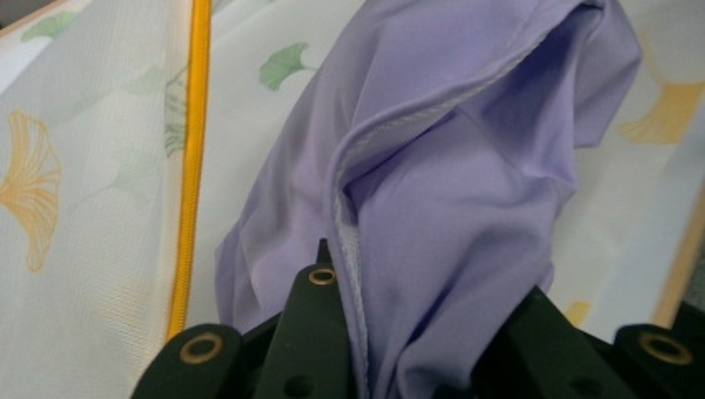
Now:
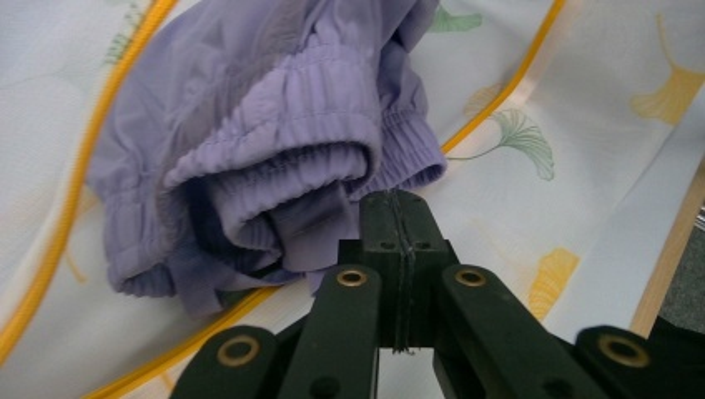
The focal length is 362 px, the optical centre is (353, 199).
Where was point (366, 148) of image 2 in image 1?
moved
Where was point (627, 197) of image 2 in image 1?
[629, 235]
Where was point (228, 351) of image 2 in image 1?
on the gripper
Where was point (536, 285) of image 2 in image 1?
hidden
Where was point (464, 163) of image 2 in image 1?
hidden
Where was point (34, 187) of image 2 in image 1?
[111, 292]
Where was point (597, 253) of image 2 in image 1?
[601, 297]
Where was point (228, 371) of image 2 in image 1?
on the gripper
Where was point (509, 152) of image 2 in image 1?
hidden
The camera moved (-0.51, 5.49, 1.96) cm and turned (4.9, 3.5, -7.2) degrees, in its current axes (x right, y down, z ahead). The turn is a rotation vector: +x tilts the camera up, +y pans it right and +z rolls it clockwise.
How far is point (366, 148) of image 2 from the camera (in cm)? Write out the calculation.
Same point in image 1: it moved, so can't triangulate
Depth ≈ 8.9 cm
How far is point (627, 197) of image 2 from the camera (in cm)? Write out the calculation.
Same point in image 1: (629, 235)
Lens distortion: small
Corrected for the turn = (629, 235) rotated by (-4.9, -3.5, 7.2) degrees = (591, 297)
Disparity in y = 297 - 197 = 100 px
Pixels from centre = 297 - 199 = 98 px
Depth = (focal length * move down - pixels from centre * move ahead) / disparity = (362 * 5.49 - 98 * 1.96) / 100 = (1987.38 - 192.08) / 100 = 1795.3 / 100 = 18.0 cm
